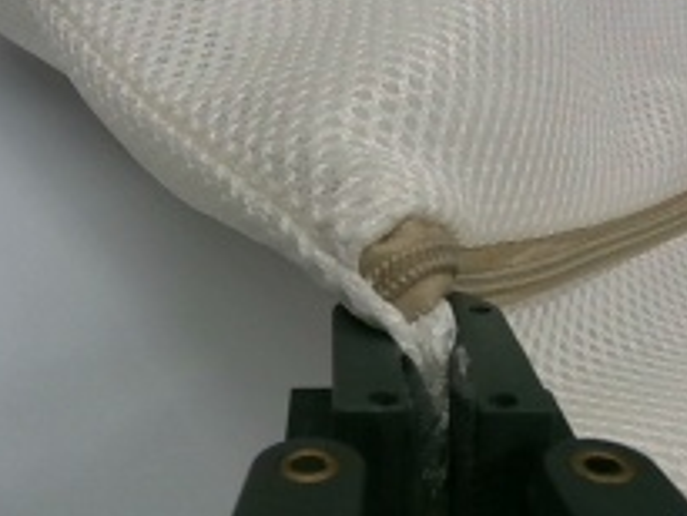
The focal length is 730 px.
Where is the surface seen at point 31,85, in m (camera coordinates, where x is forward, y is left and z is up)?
(0.230, 0.097, 0.053)

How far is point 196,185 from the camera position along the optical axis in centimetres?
12.7

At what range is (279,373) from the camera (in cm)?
17.6

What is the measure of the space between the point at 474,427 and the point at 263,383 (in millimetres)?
102

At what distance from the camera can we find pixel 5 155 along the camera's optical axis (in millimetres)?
200

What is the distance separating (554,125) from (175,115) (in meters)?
0.10

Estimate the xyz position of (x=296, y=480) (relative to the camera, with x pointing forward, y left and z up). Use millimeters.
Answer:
(67, 4, -21)

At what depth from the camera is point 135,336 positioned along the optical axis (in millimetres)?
170

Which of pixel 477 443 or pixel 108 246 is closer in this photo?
pixel 477 443

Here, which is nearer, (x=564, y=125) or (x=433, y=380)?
(x=433, y=380)

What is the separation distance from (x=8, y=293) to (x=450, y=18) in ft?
0.39

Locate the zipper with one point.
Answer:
[578,242]

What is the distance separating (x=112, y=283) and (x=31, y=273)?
0.02m

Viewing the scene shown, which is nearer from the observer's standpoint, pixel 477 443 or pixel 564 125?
pixel 477 443

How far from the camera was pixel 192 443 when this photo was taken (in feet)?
0.50

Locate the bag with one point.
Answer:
[397, 51]

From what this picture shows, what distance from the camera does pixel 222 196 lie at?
0.12 metres

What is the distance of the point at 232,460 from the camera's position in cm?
15.5

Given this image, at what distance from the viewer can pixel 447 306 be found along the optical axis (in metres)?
0.11
